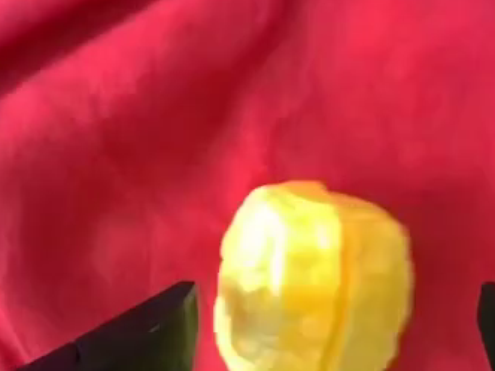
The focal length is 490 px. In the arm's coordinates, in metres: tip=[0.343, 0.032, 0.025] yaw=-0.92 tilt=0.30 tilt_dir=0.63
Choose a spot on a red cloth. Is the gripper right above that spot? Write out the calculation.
Red cloth: pixel (49, 128)
Where the gripper would land: (350, 307)
Gap right in the picture ~ -0.076 m
Gap up in the picture ~ 0.043 m
Picture right, in the arm's axes = (cos(yaw), sin(yaw)) = (cos(-0.92), sin(-0.92)) = (0.606, -0.796)
Picture up, in the arm's axes = (-sin(yaw), cos(yaw)) = (0.796, 0.606)
Move = gap right * picture right + gap up * picture up = -0.076 * (0.606, -0.796) + 0.043 * (0.796, 0.606) = (-0.012, 0.087) m
Goal = tip + move = (0.343, 0.032) + (-0.012, 0.087) = (0.331, 0.119) m
Length of the move = sqrt((-0.012)**2 + 0.087**2) = 0.088 m
Lined up (within 0.02 m)? 0.088 >= 0.02, so no
